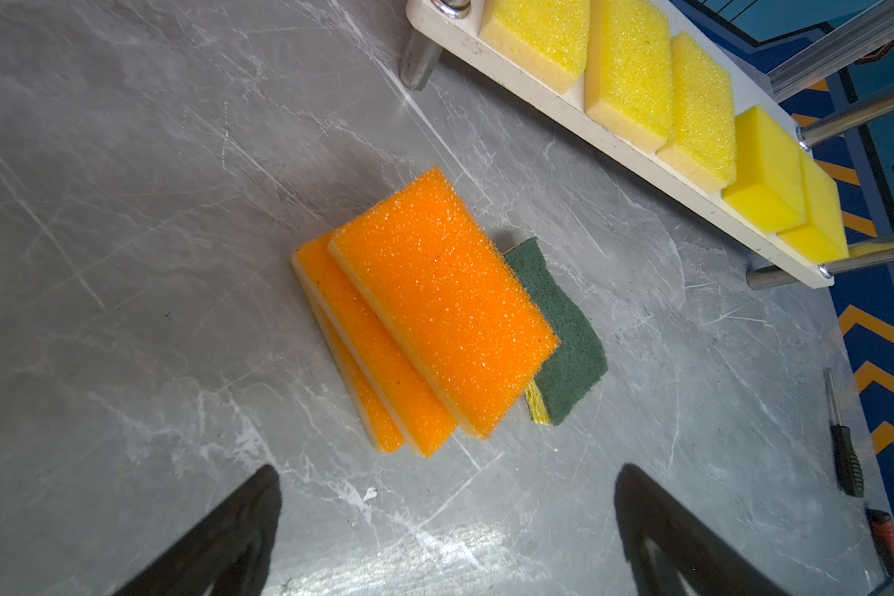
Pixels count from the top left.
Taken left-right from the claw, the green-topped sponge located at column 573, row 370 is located ninety-one millimetres to the right.
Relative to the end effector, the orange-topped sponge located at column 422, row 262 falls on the left.
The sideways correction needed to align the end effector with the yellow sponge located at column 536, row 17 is fifty-six millimetres to the right.
